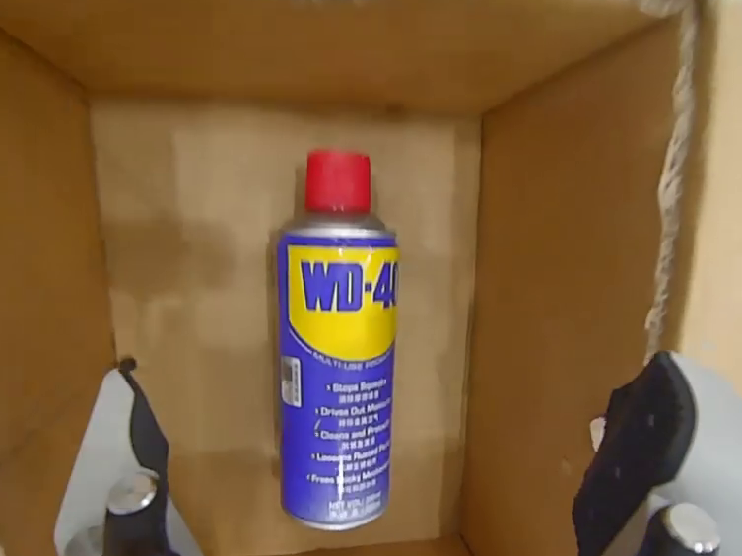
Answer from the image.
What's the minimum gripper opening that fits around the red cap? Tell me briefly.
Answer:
The red cap: about 3.0 cm.
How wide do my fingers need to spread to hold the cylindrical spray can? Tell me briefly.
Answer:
5.7 cm
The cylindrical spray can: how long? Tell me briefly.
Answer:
Approximately 19.1 cm.
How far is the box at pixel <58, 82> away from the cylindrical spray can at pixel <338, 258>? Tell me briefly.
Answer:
Approximately 14.5 cm.
